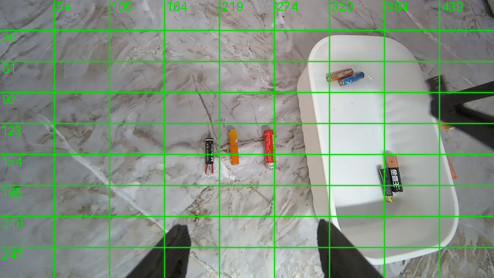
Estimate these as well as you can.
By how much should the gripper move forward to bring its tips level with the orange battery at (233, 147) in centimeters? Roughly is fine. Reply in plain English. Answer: Ignoring sideways offset, the orange battery at (233, 147) is ahead of the fingertips along the approach axis by 14 centimetres.
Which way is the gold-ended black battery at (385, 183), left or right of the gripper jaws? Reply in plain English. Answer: To center on the gold-ended black battery at (385, 183), the arm must translate right.
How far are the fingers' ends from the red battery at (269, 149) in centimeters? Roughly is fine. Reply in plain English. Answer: From the end effector fingertips to the red battery at (269, 149) it is 16 centimetres.
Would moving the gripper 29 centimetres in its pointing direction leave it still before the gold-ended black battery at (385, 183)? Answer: No
